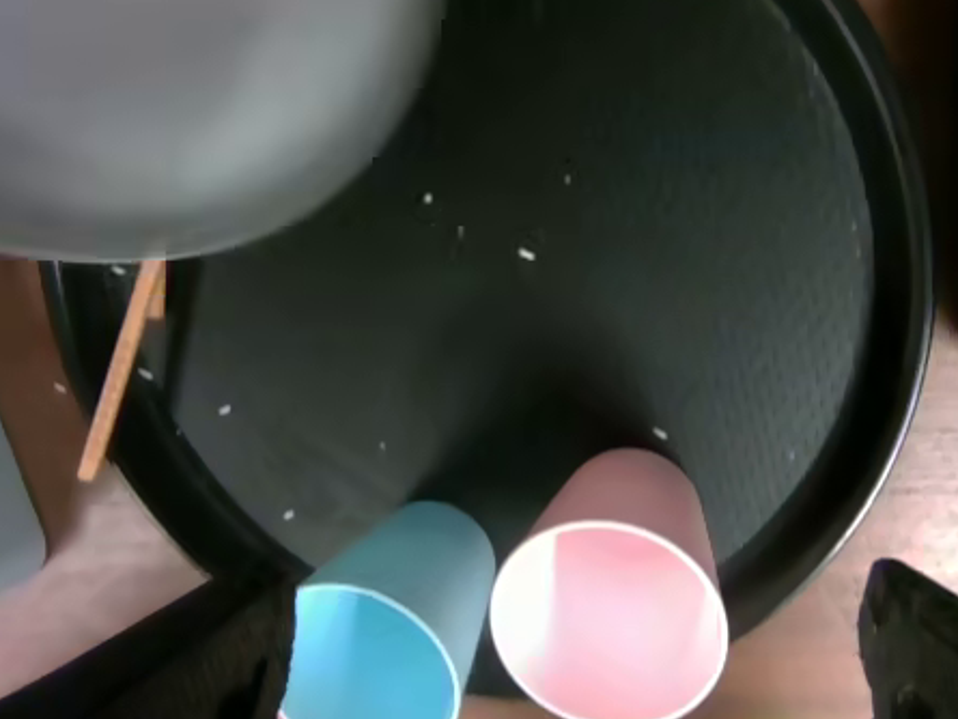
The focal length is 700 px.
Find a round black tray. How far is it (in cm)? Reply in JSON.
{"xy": [610, 270], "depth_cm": 27.5}
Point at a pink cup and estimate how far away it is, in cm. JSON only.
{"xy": [610, 616], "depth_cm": 23.4}
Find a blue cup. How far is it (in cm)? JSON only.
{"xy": [395, 599], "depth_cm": 23.4}
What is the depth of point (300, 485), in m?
0.33
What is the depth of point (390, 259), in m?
0.29
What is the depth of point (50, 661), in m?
0.39
